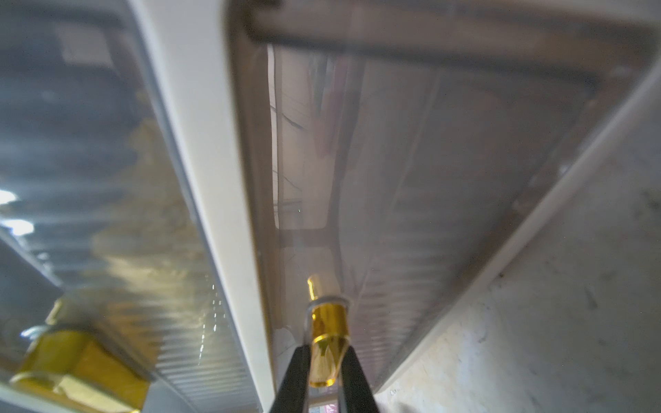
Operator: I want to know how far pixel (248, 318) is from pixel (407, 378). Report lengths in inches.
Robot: Somewhere around 4.3 inches.
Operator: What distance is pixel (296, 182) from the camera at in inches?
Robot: That's 2.5 inches.
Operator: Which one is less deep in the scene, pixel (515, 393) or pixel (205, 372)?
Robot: Pretty sure it's pixel (515, 393).
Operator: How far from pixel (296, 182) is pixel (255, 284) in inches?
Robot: The distance is about 1.3 inches.
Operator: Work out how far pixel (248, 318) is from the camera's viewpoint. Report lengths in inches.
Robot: 3.2 inches or so.
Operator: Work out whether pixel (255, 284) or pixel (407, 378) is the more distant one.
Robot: Looks like pixel (407, 378).
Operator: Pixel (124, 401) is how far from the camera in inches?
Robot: Approximately 3.7 inches.
